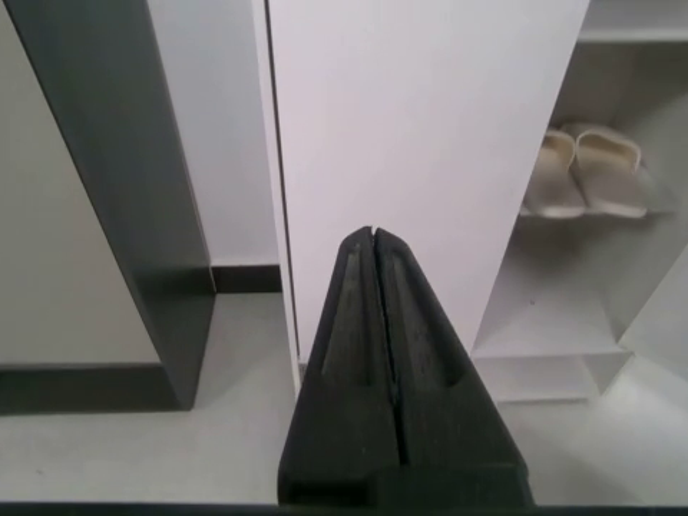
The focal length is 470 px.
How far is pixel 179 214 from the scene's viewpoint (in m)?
0.792

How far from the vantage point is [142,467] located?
2.473 ft

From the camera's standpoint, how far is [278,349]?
918mm

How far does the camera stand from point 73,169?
0.484 metres

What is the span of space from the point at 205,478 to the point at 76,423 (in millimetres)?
258

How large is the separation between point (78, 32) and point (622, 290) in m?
0.823

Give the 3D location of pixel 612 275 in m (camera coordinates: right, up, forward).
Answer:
(0.446, -0.030, 0.786)

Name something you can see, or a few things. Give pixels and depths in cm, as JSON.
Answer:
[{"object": "floor", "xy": [222, 459], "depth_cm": 76.9}]

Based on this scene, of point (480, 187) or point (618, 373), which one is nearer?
point (480, 187)

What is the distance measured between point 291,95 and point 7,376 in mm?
768

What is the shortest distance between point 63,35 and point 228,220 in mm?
486

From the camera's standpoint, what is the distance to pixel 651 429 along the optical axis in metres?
0.839

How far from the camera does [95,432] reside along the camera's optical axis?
79.3 cm

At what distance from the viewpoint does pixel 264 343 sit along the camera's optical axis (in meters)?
0.928

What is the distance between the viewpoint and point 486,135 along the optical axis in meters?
0.492

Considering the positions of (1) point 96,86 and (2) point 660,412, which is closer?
(1) point 96,86

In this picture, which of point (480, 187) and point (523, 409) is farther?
point (523, 409)

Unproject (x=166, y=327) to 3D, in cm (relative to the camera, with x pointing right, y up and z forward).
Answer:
(-27.6, -10.8, 72.2)
